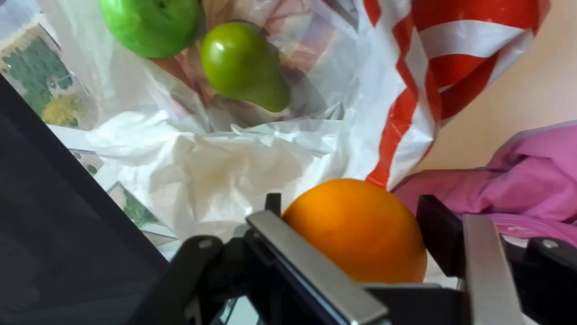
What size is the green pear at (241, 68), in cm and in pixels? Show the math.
Real span ≈ 7.3 cm
Opposite edges: (228, 22), (252, 103)
Apparent span = √((252 - 228)² + (103 - 22)²) = 84 px
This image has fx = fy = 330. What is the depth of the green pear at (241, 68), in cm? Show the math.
Depth = focal length × real span / apparent span = 330 × 7.3 / 84 = 28.7 cm
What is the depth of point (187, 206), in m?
0.293
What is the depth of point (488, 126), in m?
0.306
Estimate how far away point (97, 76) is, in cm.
29.7
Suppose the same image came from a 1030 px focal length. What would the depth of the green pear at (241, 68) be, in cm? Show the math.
Depth = focal length × real span / apparent span = 1030 × 7.3 / 84 = 89.5 cm
